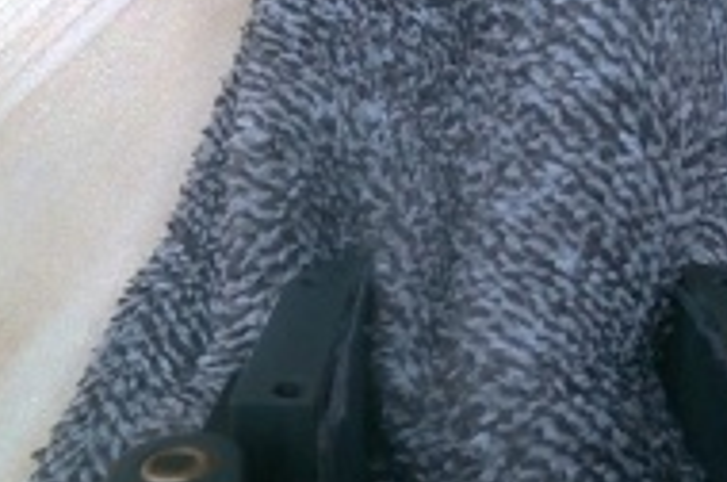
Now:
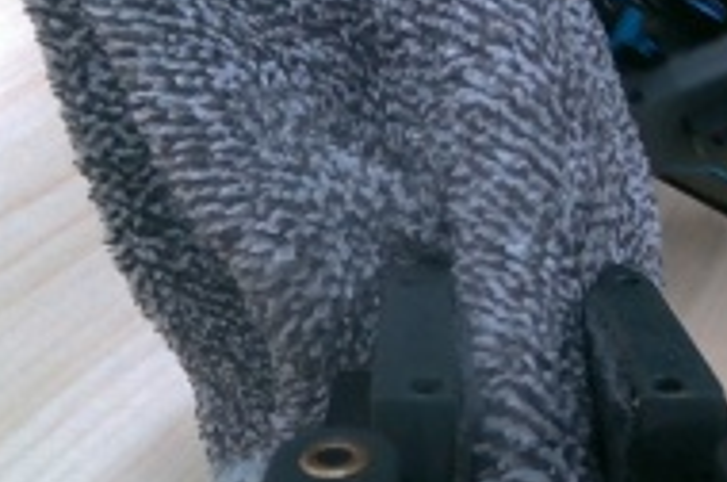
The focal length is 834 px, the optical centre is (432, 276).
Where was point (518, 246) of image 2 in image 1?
moved
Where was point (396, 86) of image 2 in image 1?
moved
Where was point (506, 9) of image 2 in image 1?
moved
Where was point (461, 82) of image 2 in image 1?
moved
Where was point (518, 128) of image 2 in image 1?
moved
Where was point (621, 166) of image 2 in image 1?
moved
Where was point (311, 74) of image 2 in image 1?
moved
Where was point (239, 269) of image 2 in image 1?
moved
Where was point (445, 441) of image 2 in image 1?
on the gripper
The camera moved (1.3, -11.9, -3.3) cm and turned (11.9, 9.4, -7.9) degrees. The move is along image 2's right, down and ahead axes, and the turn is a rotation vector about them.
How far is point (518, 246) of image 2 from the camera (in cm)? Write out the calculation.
Match in image 1: it moved, so can't triangulate
Depth by eye ≈ 9.6 cm
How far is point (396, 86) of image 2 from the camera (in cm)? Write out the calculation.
Match in image 1: it moved, so can't triangulate
Depth by eye ≈ 10.8 cm
